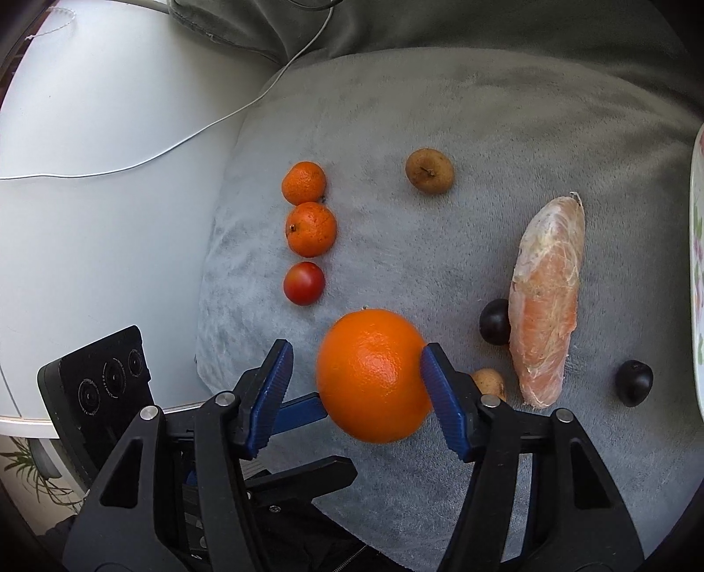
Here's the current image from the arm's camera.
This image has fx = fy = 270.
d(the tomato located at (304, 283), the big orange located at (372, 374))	9.9 cm
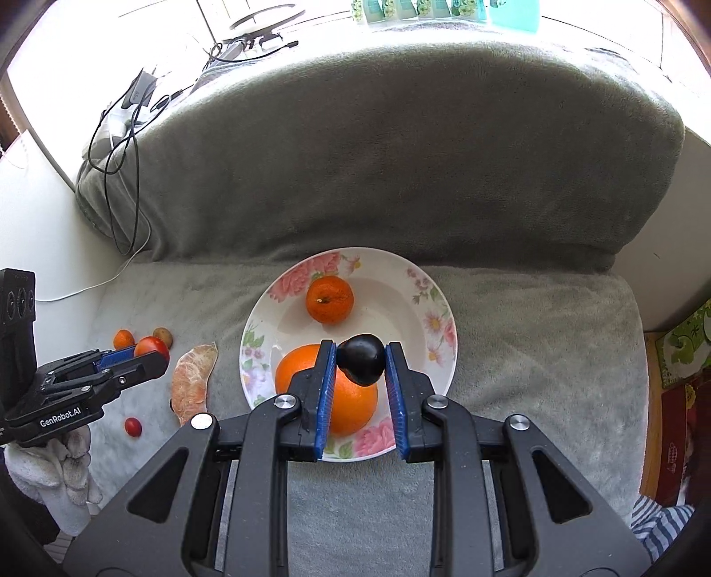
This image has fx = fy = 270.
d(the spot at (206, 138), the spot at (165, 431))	31.5 cm
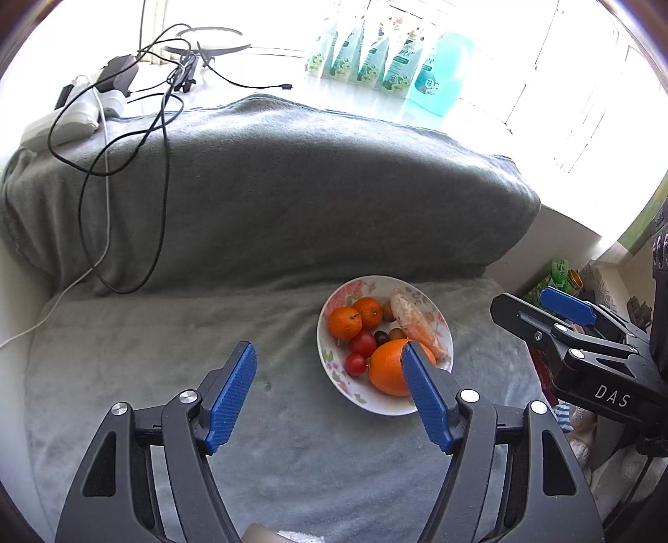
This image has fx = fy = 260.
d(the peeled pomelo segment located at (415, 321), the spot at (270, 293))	18.5 cm
